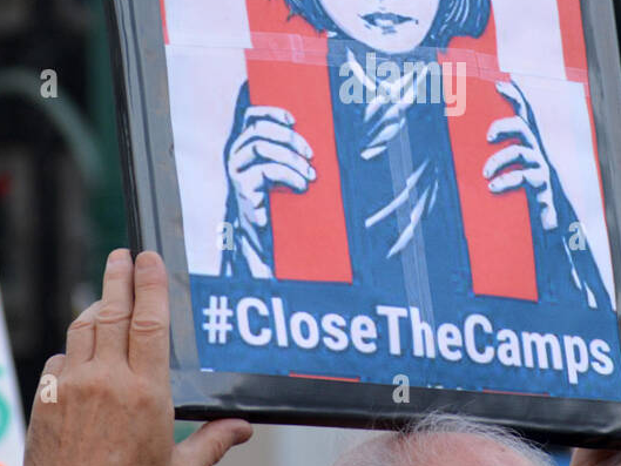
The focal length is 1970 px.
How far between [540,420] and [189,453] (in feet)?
1.80

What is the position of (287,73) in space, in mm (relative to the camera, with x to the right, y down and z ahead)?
(-31, -213, 2622)

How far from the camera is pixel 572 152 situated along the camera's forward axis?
2825mm

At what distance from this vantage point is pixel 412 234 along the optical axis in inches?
105

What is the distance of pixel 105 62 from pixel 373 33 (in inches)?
699

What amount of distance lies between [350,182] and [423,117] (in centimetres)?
15

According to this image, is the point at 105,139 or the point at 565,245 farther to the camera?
the point at 105,139

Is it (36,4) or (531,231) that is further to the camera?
(36,4)

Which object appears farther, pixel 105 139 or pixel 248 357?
pixel 105 139

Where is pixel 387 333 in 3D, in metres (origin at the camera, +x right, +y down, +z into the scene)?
(0.10, 0.13, 2.59)

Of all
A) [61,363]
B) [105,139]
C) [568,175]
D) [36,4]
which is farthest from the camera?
[36,4]

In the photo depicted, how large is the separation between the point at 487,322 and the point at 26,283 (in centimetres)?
1931

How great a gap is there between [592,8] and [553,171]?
288 millimetres

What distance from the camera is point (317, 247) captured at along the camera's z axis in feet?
8.53

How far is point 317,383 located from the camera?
251 centimetres

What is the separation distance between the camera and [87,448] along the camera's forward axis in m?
2.29

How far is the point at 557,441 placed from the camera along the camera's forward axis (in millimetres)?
2685

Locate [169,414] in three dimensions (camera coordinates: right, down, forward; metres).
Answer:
(-0.17, 0.21, 2.34)

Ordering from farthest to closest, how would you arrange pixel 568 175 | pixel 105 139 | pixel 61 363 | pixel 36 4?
pixel 36 4 > pixel 105 139 > pixel 568 175 > pixel 61 363

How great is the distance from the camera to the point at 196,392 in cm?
243

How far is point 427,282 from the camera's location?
265 centimetres

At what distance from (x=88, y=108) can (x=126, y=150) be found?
1875 centimetres

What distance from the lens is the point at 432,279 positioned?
8.71 ft
